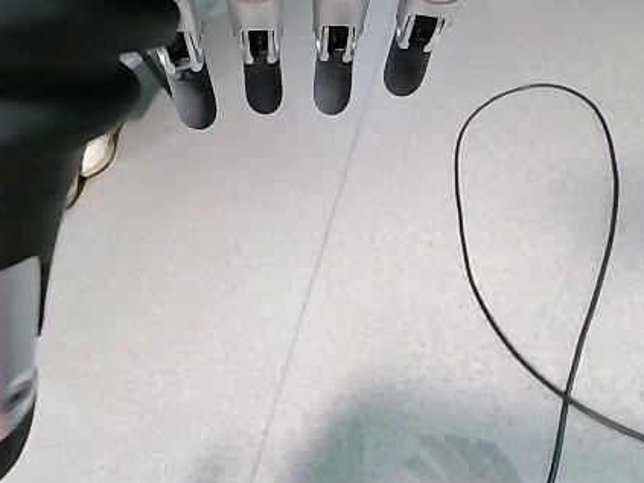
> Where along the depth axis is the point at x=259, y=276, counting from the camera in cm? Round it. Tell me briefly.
67 cm or so.
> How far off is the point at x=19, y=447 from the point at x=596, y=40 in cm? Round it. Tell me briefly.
Around 83 cm.
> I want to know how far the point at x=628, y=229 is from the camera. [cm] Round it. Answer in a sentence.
That's 54 cm.
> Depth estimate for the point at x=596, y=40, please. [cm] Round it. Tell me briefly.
Estimated at 70 cm.
